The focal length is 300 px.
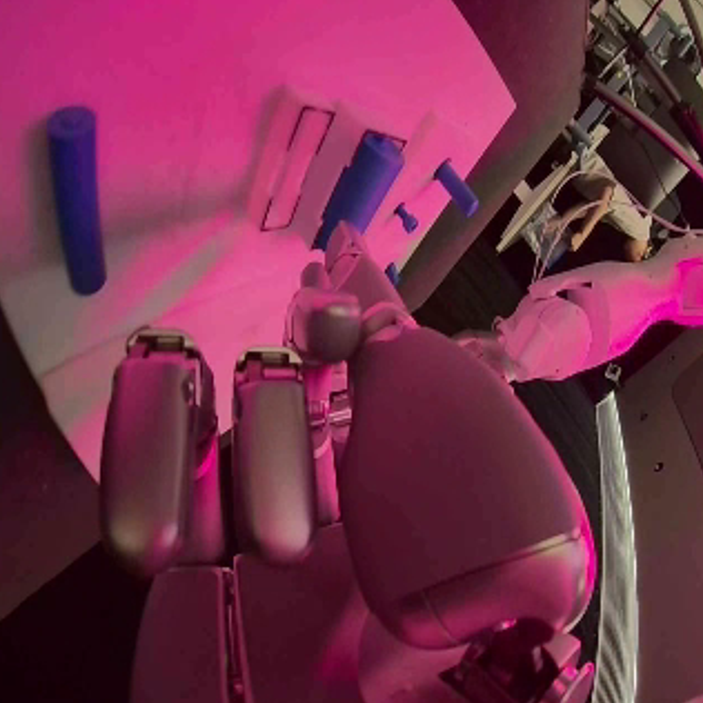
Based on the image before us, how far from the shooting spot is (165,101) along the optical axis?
0.235 ft

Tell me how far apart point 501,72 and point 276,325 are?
0.25 m

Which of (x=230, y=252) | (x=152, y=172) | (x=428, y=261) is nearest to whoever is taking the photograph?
(x=152, y=172)

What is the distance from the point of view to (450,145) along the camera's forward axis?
0.22 metres

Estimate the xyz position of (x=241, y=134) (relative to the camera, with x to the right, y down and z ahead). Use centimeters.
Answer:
(-4.4, -6.7, 10.1)

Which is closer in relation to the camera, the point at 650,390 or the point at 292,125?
the point at 292,125

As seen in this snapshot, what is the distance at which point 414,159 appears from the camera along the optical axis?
0.19m

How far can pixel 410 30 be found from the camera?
0.11 metres

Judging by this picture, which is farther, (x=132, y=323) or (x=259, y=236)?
(x=259, y=236)

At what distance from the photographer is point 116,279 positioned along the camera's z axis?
0.10 m

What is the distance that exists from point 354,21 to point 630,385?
3.41 m

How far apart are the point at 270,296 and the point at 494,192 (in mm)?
453

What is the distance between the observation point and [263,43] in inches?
3.08

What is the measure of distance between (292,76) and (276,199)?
0.143ft

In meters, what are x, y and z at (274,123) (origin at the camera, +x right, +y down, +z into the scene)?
(-0.033, -0.073, 0.106)

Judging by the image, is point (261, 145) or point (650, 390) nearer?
point (261, 145)

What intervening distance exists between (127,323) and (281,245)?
3.66 inches

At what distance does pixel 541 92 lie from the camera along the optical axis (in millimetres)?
262

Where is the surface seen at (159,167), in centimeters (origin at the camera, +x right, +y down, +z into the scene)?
(-6.9, -5.0, 8.6)

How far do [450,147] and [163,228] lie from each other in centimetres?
21.8

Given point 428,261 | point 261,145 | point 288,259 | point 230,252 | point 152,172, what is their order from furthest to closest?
1. point 428,261
2. point 288,259
3. point 230,252
4. point 261,145
5. point 152,172

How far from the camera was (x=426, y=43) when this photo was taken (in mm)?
118

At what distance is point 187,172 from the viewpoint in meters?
0.10
